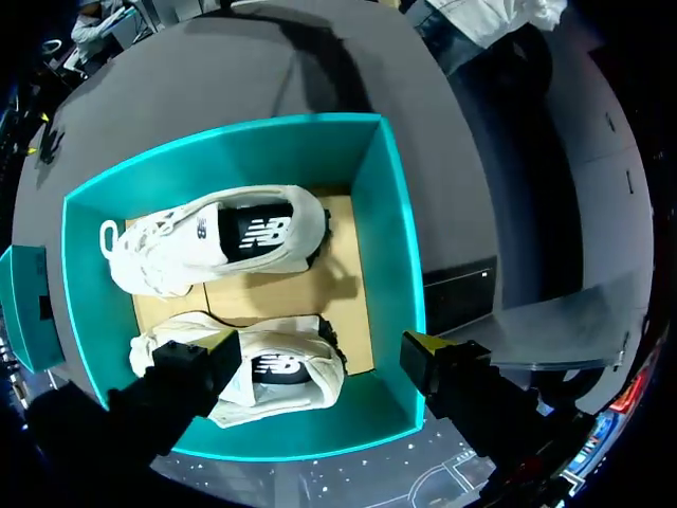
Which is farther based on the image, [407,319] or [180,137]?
[180,137]

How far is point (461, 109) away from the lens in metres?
0.35

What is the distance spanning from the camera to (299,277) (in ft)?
0.93

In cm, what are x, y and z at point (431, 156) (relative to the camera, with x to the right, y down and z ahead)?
(16.8, -16.3, 32.5)

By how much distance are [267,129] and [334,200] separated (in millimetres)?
153

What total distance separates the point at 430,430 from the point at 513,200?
51.2 cm

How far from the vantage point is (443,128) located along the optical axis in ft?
1.09

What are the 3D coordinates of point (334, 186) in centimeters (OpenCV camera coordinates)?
(0.5, -8.9, 29.2)

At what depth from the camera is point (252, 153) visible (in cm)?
18.1

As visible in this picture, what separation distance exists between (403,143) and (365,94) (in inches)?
4.38

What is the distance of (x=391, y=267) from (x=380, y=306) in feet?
0.21

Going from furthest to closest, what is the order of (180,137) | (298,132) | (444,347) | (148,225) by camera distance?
1. (180,137)
2. (148,225)
3. (298,132)
4. (444,347)

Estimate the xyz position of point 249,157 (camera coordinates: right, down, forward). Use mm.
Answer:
(-76, -89, 185)

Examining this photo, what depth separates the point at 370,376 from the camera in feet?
0.91

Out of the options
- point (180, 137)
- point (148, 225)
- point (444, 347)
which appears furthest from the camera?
point (180, 137)

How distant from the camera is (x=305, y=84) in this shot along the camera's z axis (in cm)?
29.6

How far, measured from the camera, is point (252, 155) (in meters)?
0.18

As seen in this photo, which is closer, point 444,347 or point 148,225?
point 444,347

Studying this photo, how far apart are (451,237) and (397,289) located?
0.20 meters

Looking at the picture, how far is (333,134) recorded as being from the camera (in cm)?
17.4

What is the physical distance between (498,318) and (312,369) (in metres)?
0.39

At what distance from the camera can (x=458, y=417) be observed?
0.05 m

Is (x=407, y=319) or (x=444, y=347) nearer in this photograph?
(x=444, y=347)
